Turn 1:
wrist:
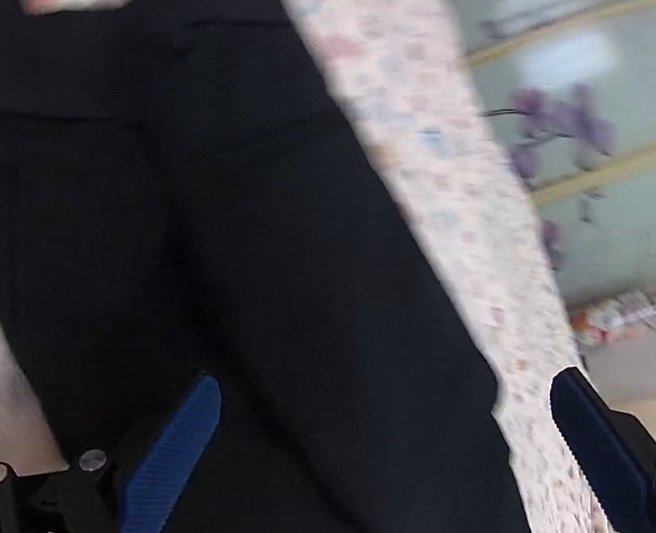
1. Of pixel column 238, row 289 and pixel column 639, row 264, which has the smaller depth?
Pixel column 238, row 289
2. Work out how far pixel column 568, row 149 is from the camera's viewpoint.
1816 mm
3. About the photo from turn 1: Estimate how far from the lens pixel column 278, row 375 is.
148 mm
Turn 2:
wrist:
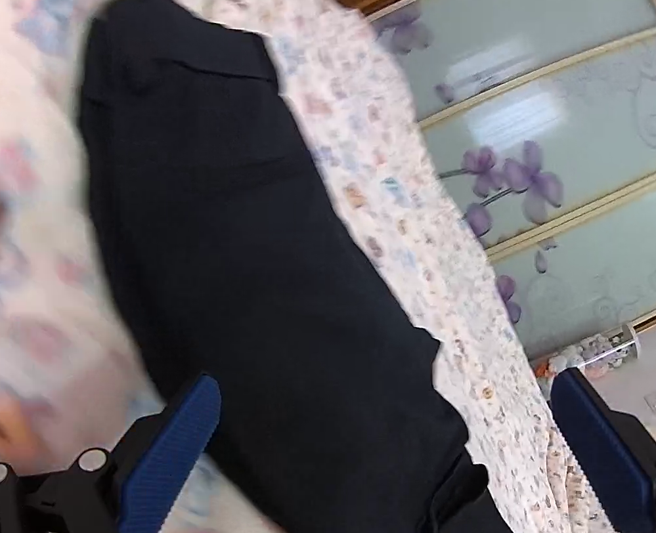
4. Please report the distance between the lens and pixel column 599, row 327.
2134 mm
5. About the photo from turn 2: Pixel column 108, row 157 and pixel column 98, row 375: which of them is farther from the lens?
Pixel column 108, row 157
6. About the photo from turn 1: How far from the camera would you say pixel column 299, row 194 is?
175 mm
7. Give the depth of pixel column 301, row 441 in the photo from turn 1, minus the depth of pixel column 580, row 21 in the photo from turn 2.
-1482 mm
